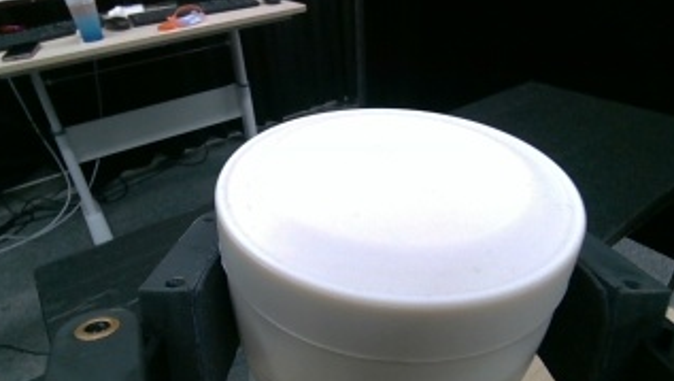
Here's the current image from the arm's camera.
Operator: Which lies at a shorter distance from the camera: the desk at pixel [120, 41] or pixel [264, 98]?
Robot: Looks like the desk at pixel [120, 41].
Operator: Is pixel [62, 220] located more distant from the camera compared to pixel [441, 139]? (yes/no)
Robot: Yes.
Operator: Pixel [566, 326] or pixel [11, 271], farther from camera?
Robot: I think pixel [11, 271].
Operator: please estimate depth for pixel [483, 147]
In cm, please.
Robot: 8.7 centimetres or so.
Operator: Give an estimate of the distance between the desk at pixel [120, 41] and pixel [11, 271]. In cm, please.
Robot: 89.7 centimetres
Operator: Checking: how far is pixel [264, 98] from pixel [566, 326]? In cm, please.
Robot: About 227.1 centimetres apart.
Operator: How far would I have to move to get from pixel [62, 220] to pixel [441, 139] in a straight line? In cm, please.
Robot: They're about 203.2 centimetres apart.
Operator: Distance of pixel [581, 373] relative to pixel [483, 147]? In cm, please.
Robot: Just about 4.2 centimetres.
